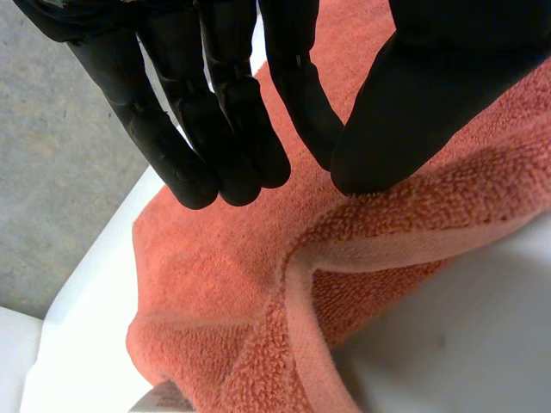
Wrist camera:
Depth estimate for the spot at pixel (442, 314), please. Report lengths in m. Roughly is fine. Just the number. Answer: 0.12
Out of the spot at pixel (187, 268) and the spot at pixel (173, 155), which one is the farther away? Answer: spot at pixel (187, 268)
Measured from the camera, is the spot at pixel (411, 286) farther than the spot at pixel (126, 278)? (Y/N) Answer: N
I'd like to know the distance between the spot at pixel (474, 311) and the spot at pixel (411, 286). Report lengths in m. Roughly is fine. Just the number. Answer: 0.02
